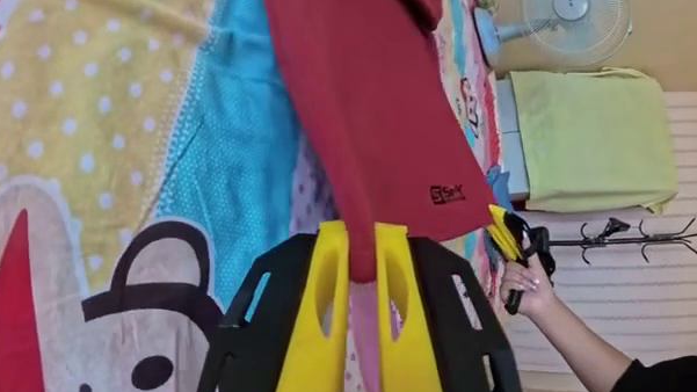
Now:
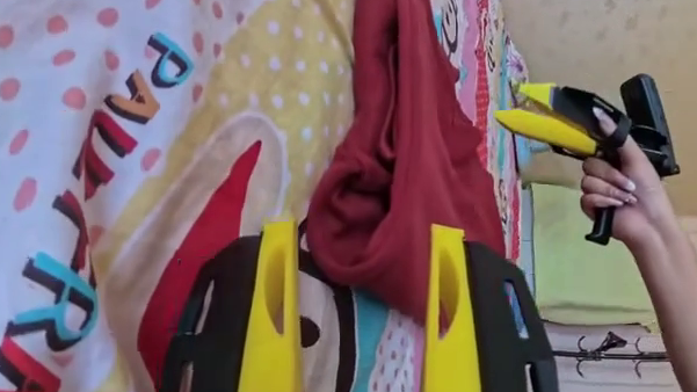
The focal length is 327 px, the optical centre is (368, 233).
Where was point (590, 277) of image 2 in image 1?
[586, 163]
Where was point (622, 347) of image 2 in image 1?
[625, 231]
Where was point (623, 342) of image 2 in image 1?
[626, 226]
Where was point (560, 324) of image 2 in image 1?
[558, 212]
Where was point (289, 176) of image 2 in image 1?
[78, 224]
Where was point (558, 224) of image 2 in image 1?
[544, 111]
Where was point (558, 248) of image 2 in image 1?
[547, 136]
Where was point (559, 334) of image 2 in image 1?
[558, 223]
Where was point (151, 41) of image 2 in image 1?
out of view
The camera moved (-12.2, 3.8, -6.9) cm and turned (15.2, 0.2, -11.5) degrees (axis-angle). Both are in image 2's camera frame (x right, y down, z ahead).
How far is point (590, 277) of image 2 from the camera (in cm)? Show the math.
Match in image 1: (586, 163)
Lens distortion: too large to triangulate
Depth ~ 236.1 cm
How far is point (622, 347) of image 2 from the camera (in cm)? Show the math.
Match in image 1: (625, 231)
Lens distortion: too large to triangulate
Depth ~ 222.7 cm
